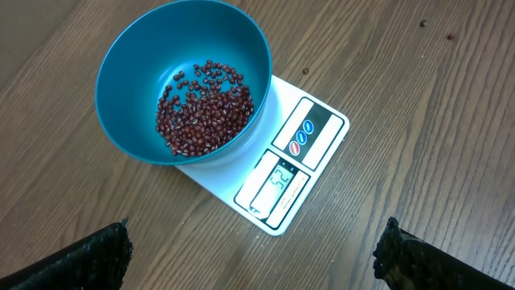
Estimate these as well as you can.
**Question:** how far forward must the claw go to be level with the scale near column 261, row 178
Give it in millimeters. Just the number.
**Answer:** 164

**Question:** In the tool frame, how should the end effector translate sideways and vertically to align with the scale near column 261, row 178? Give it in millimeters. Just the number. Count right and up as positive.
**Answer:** 4, -81

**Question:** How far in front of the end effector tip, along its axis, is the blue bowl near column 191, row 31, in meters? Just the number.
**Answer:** 0.239

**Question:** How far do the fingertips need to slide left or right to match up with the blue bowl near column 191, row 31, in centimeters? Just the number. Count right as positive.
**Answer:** -7.3

